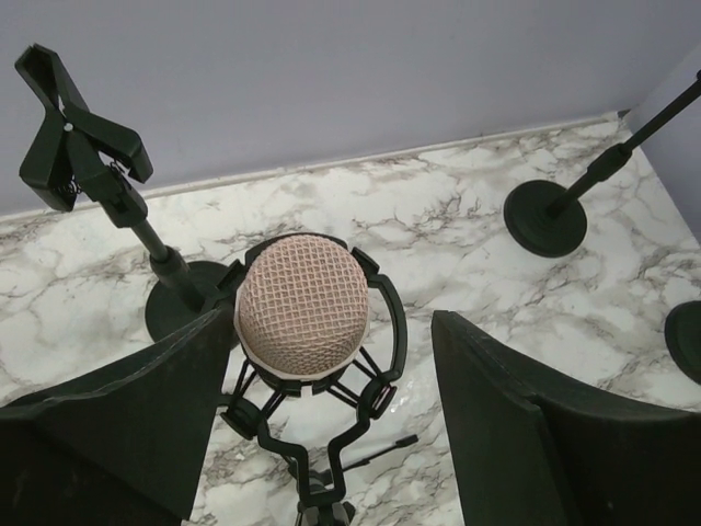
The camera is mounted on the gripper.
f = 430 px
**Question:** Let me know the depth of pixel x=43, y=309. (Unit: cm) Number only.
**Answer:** 44.1

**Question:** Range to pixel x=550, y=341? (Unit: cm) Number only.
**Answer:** 50.3

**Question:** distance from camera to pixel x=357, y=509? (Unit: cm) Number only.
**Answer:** 41.2

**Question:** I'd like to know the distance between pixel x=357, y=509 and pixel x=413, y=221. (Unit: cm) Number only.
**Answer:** 32.5

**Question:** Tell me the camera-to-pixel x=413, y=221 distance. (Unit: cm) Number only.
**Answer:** 53.8

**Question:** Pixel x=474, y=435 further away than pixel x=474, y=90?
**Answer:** No

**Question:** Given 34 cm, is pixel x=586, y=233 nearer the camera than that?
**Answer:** No

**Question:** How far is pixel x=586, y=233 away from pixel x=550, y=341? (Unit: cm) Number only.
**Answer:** 16.6

